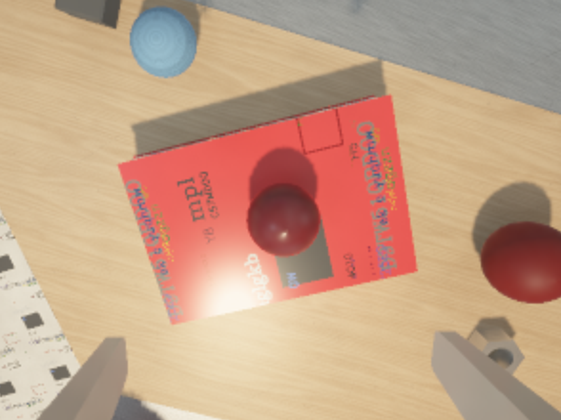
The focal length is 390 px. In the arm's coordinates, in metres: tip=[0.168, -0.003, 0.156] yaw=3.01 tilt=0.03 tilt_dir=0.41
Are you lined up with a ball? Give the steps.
Ball: at (283, 220)
Where the gripper would land: (265, 226)
Gap right in the image ≈ 0.010 m
Gap up in the image ≈ 0.004 m
Image right, in the arm's axes = (cos(yaw), sin(yaw)) = (cos(3.01), sin(3.01)) = (-0.991, 0.131)
Image up, in the arm's axes = (-sin(yaw), cos(yaw)) = (-0.131, -0.991)
Move = gap right × image right + gap up × image up = 0.010 × (-0.991, 0.131) + 0.004 × (-0.131, -0.991) = (-0.010, -0.003) m
Target = tip + move = (0.168, -0.003) + (-0.010, -0.003) = (0.158, -0.006) m
Length of the move = √((-0.010)² + (-0.003)²) = 0.010 m
Lined up (within 0.02 m)? 0.010 < 0.02, so yes
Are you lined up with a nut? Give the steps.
Nut: at (493, 340)
Where the gripper would land: (265, 226)
Gap right in the image ≈ 0.172 m
Gap up in the image ≈ -0.111 m
Image right, in the arm's axes = (cos(yaw), sin(yaw)) = (cos(3.01), sin(3.01)) = (-0.991, 0.131)
Image up, in the arm's axes = (-sin(yaw), cos(yaw)) = (-0.131, -0.991)
Move = gap right × image right + gap up × image up = 0.172 × (-0.991, 0.131) + (-0.111) × (-0.131, -0.991) = (-0.156, 0.133) m
Target = tip + move = (0.168, -0.003) + (-0.156, 0.133) = (0.012, 0.130) m
Length of the move = √((-0.156)² + 0.133²) = 0.205 m
Lined up (within 0.02 m)? 0.205 ≥ 0.02, so no
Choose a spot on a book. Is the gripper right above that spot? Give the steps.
Book: at (218, 191)
Where the gripper would land: (265, 226)
Gap right in the image ≈ -0.028 m
Gap up in the image ≈ 0.010 m
Image right, in the arm's axes = (cos(yaw), sin(yaw)) = (cos(3.01), sin(3.01)) = (-0.991, 0.131)
Image up, in the arm's axes = (-sin(yaw), cos(yaw)) = (-0.131, -0.991)
Move = gap right × image right + gap up × image up = -0.028 × (-0.991, 0.131) + 0.010 × (-0.131, -0.991) = (0.026, -0.014) m
Target = tip + move = (0.168, -0.003) + (0.026, -0.014) = (0.194, -0.017) m
Length of the move = √(0.026² + (-0.014)²) = 0.030 m
Lined up (within 0.02 m)? 0.030 ≥ 0.02, so no
